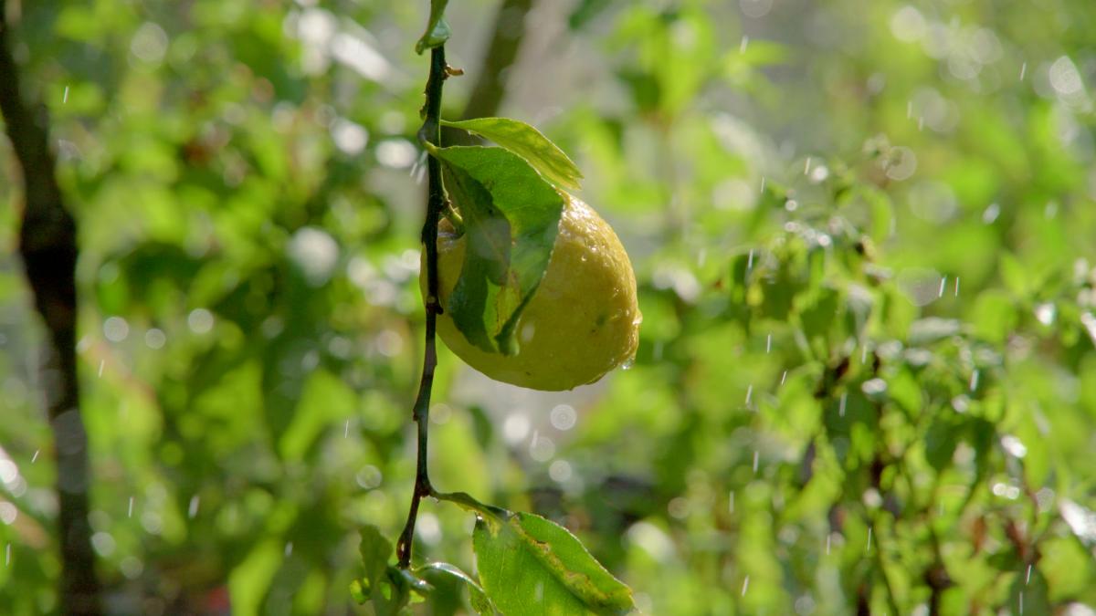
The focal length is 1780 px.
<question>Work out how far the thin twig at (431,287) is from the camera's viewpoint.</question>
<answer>The distance from the camera to the thin twig at (431,287) is 560 mm.</answer>
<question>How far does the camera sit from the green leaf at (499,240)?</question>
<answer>The z-distance from the camera to the green leaf at (499,240) is 522 mm.</answer>
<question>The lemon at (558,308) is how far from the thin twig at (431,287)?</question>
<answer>The distance from the thin twig at (431,287) to the lemon at (558,308) is 43 mm.</answer>
